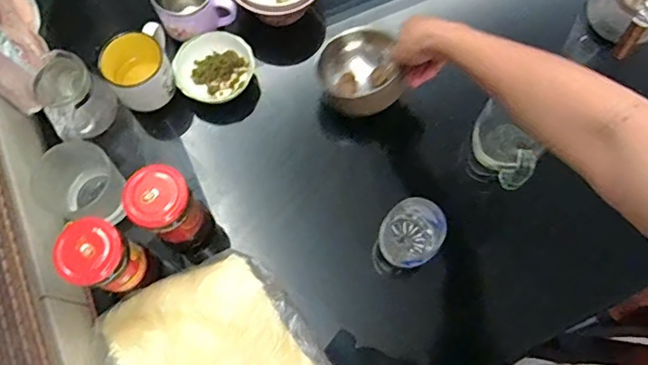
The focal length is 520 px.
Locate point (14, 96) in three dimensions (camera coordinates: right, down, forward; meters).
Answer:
(-0.394, -0.110, 0.661)

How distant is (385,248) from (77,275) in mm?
331

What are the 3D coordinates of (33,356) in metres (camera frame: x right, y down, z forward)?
(-0.266, 0.159, 0.481)

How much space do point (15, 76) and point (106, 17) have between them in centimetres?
31.8

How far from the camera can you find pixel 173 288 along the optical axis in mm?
603

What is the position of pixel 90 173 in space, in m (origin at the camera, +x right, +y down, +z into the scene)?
(-0.286, -0.012, 0.639)

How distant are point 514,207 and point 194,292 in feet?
1.528

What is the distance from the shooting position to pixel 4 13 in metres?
0.661

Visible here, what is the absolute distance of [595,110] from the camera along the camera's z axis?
40.1 centimetres

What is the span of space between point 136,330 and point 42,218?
0.162m

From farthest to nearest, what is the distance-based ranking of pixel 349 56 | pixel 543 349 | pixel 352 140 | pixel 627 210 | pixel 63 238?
pixel 543 349 > pixel 352 140 > pixel 349 56 > pixel 63 238 > pixel 627 210

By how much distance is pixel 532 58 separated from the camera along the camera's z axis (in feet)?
1.496

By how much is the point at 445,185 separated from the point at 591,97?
0.427 m

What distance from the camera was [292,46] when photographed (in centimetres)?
84.9

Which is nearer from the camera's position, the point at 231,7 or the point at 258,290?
the point at 258,290

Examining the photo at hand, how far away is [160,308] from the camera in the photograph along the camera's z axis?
59.0 cm

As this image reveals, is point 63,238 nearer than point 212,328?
Yes

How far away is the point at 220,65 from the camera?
2.361 ft

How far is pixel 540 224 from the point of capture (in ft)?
2.423

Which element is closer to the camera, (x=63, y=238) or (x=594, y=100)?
(x=594, y=100)

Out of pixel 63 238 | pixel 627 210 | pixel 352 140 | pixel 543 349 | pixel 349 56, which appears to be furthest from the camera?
pixel 543 349

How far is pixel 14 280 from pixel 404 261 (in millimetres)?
404

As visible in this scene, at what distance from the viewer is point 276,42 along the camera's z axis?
33.33 inches
